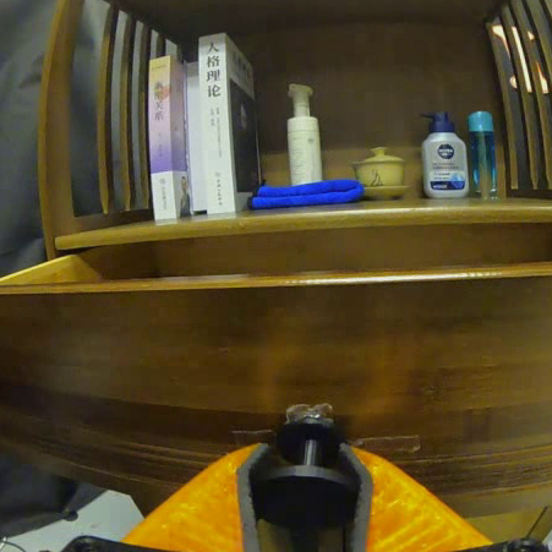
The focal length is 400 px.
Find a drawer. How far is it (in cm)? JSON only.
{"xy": [536, 359], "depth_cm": 13.1}
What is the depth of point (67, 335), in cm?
14.6
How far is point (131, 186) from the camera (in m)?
0.452
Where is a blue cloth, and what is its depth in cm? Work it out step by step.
Position in the image: (276, 196)
Edge pixels: (252, 198), (363, 189)
Size in pixels = sqrt((363 - 252)**2 + (198 - 189)**2) = 111 px
Actual size ~ 13.3 cm
Depth = focal length * actual size / size in pixels = 400 * 13.3 / 111 = 47.9 cm
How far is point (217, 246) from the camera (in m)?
0.390
